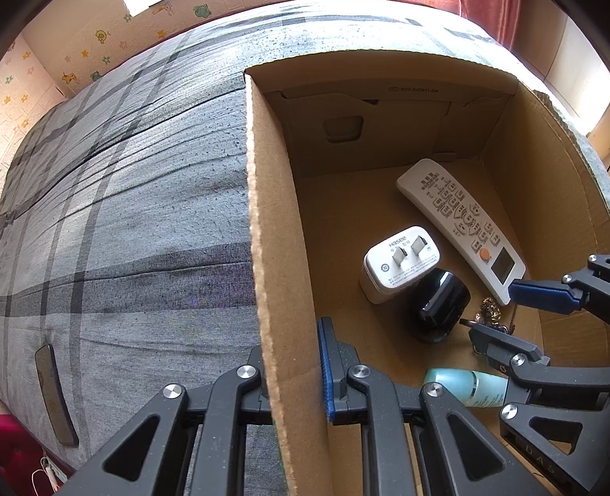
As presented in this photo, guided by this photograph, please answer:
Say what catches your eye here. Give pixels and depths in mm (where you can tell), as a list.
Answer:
- open cardboard box (281, 266): 80 mm
- grey plaid cover (127, 207): 235 mm
- dark flat slab (55, 396)

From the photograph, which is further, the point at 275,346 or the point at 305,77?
the point at 305,77

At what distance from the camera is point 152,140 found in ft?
0.920

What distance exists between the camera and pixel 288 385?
0.061 m

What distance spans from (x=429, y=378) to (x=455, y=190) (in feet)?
0.473

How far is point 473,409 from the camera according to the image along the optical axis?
0.397 feet

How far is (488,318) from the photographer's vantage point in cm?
14.1

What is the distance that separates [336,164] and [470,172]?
0.139 m

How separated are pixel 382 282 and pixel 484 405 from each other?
0.123m

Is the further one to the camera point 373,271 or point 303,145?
point 303,145

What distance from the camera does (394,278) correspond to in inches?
4.77

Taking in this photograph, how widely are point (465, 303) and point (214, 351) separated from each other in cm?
18.0

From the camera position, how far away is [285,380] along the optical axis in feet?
0.196

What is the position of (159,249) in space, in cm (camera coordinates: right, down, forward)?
(-14.0, 0.0, 20.4)

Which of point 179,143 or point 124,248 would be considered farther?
point 179,143

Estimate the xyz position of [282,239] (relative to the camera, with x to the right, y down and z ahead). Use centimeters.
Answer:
(-0.8, -0.3, 8.7)

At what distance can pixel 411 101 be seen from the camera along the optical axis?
14.1cm

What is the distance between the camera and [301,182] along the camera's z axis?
0.673 ft
